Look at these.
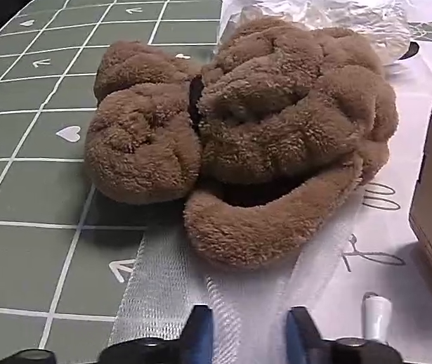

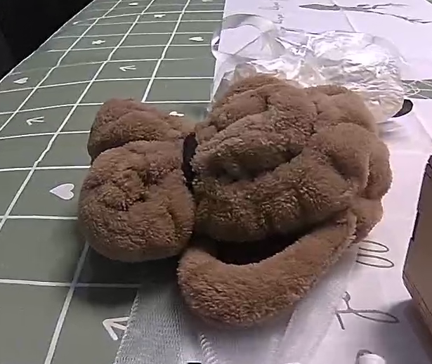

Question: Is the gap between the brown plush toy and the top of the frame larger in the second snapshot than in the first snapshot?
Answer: Yes

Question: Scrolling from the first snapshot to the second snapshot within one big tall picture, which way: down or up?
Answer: Up

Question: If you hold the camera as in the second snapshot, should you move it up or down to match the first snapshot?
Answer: Down

